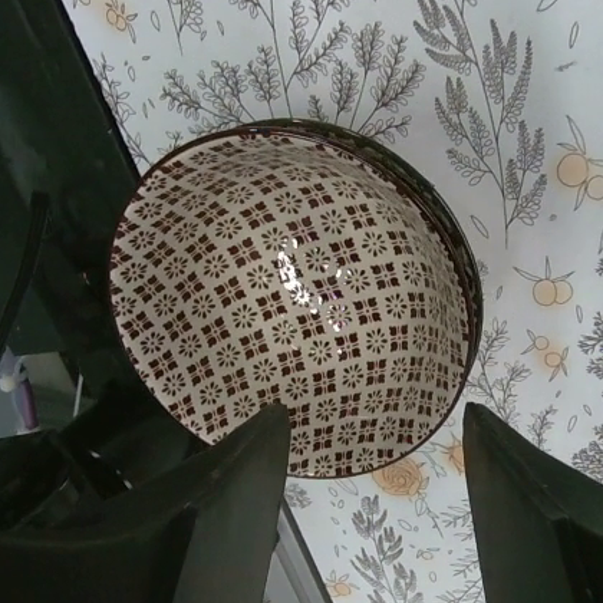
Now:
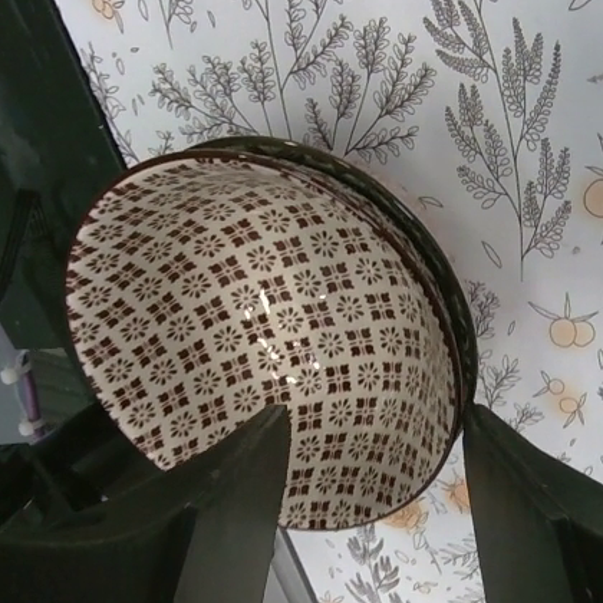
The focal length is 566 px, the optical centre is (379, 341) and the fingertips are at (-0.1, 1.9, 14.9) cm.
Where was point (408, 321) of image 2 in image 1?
[412, 286]
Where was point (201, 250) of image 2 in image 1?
[222, 232]
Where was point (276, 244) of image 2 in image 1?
[288, 225]
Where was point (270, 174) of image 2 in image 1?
[304, 147]
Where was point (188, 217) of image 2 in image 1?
[214, 199]
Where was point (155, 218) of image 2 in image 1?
[189, 199]
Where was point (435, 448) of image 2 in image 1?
[451, 384]
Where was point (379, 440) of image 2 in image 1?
[393, 393]
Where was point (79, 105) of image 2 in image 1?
[89, 112]
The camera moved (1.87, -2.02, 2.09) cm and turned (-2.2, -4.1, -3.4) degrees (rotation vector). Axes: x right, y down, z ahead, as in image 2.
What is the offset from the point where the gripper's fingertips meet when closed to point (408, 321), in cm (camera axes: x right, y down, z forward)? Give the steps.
Same point in image 1: (412, 286)
Lens distortion: small
With the camera's turn undone = (412, 286) rotated by (2.2, 4.1, 3.4) degrees = (457, 267)
Parallax in y = 267 - 321 = -54 px
Pixels from centre = 267 - 341 = -74 px
Depth = (focal length * move down - pixels from centre * move ahead) / parallax = (566 * (-2.02) - (-74) * 2.09) / (-54) = (-1143.32 - (-154.66)) / (-54) = -988.66 / (-54) = 18.3 cm
Right of the camera = (x - centre x) * depth / focal length = (408 - 379) * 18.3 / 566 = 0.9 cm
Down from the camera = (y - centre y) * depth / focal length = (321 - 341) * 18.3 / 566 = -0.6 cm
From the fingertips = (right, down, depth) - fingertips = (0.9, -0.6, 18.3) - (-0.1, 1.9, 14.9) = (1.0, -2.5, 3.4) cm
Would the fingertips close on that exact spot? no
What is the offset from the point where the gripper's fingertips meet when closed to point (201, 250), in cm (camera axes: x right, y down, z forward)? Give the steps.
Same point in image 1: (222, 232)
Lens distortion: small
With the camera's turn undone = (222, 232) rotated by (2.2, 4.1, 3.4) degrees = (271, 203)
Parallax in x = 271 - 201 = 70 px
Pixels from centre = 271 - 379 = -108 px
Depth = (focal length * move right - pixels from centre * move ahead) / parallax = (566 * 1.87 - (-108) * 2.09) / 70 = (1058.42 - (-225.72)) / 70 = 1284.14 / 70 = 18.3 cm
Right of the camera = (x - centre x) * depth / focal length = (201 - 379) * 18.3 / 566 = -5.8 cm
Down from the camera = (y - centre y) * depth / focal length = (250 - 341) * 18.3 / 566 = -2.9 cm
From the fingertips = (right, down, depth) - fingertips = (-5.8, -2.9, 18.3) - (-0.1, 1.9, 14.9) = (-5.7, -4.8, 3.4) cm
Would the fingertips close on that exact spot? no
